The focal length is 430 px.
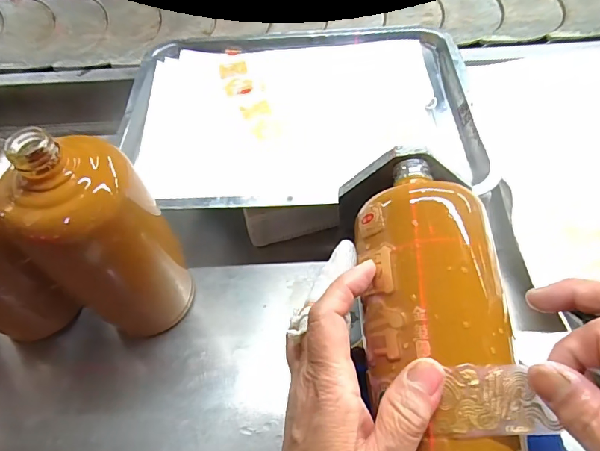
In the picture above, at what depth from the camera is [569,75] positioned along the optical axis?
1.640ft

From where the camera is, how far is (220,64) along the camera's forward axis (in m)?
0.501

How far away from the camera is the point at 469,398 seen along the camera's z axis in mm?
211

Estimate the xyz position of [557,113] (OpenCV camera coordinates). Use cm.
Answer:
(28.8, -12.5, 48.5)

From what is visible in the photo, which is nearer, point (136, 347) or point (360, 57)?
point (136, 347)

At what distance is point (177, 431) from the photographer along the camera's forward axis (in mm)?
326

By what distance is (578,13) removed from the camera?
22.16 inches

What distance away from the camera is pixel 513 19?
560 millimetres

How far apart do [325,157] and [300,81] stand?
0.125m

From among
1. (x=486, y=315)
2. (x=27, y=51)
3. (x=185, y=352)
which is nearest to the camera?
(x=486, y=315)

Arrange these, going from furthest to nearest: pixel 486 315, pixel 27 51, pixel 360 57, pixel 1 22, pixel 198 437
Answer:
pixel 1 22
pixel 27 51
pixel 360 57
pixel 198 437
pixel 486 315

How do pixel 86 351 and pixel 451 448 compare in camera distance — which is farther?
pixel 86 351

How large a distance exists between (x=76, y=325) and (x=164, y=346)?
89mm

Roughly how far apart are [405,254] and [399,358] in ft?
0.181

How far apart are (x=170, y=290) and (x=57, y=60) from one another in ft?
1.298

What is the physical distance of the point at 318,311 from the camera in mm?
225

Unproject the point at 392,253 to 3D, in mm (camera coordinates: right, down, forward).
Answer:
(53, 16, 246)

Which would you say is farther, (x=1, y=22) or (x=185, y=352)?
(x=1, y=22)

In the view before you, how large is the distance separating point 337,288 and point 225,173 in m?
0.204

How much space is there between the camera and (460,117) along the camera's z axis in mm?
423

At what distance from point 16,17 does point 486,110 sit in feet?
2.151

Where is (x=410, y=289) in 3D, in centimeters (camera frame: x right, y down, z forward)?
(6.0, 3.4, 23.4)

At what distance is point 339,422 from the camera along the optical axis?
0.655ft
